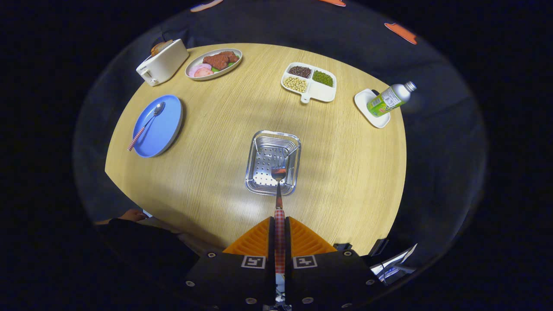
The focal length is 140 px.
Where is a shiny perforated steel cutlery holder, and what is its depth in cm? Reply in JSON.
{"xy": [273, 162], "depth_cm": 28.5}
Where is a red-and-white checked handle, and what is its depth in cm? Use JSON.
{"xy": [280, 230], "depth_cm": 11.9}
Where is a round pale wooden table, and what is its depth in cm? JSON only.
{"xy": [346, 173], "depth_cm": 30.9}
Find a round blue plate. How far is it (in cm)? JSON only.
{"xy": [166, 129], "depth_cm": 27.4}
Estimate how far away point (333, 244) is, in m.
0.279
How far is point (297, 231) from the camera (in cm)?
10.8
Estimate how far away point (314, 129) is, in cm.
31.8
